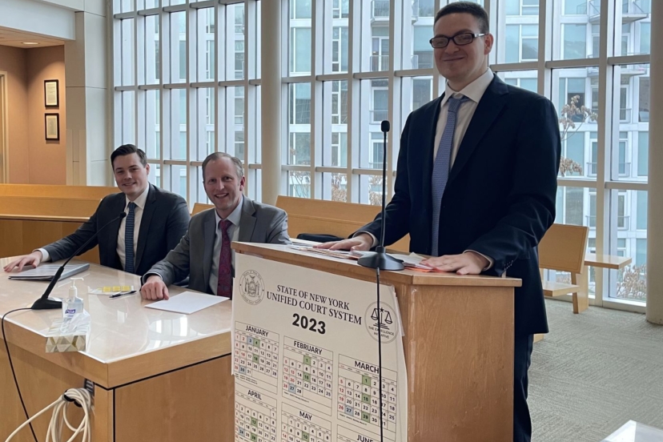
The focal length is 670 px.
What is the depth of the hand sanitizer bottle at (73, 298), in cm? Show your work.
Edge pixels: (73, 281), (73, 317)
Actual size parallel to the image plane ~ 12.6 cm
Apparent size = 317 - 281 = 36 px
Distance from the camera = focal length * actual size / apparent size = 670 * 12.6 / 36 = 234.5 cm
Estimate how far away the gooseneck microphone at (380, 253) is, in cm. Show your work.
Edge pixels: (382, 120), (397, 270)
Actual size parallel to the image plane ~ 28.5 cm
Apparent size = sqrt((397 - 382)**2 + (270 - 120)**2) = 151 px
Distance from the camera = focal length * actual size / apparent size = 670 * 28.5 / 151 = 126.5 cm
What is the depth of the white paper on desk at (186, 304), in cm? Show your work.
Edge pixels: (145, 305), (228, 299)
Actual size parallel to the image plane ~ 33.0 cm
Apparent size = sqrt((228 - 145)**2 + (305 - 299)**2) = 83 px
Distance from the camera = focal length * actual size / apparent size = 670 * 33.0 / 83 = 266.4 cm
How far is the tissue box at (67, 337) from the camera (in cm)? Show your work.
Edge pixels: (46, 337), (89, 337)
Actual size parallel to the image plane ~ 13.0 cm
Apparent size = 89 - 46 = 43 px
Distance from the camera = focal length * actual size / apparent size = 670 * 13.0 / 43 = 202.6 cm
